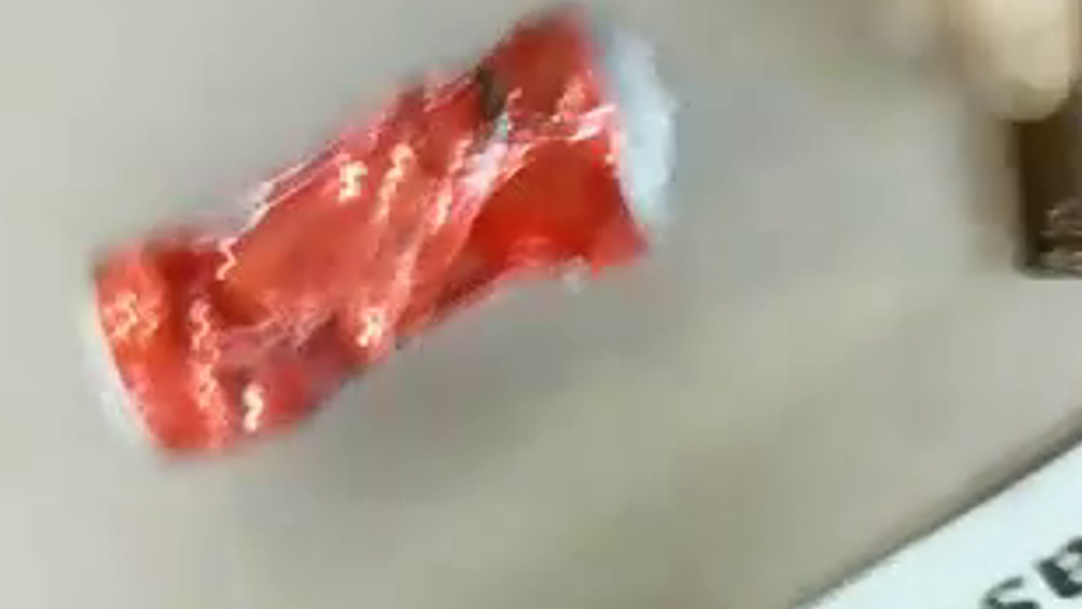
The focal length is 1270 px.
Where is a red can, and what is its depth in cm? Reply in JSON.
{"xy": [379, 239], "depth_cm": 25.6}
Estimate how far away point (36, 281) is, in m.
0.301
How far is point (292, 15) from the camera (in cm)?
28.8
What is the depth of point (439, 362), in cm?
30.0
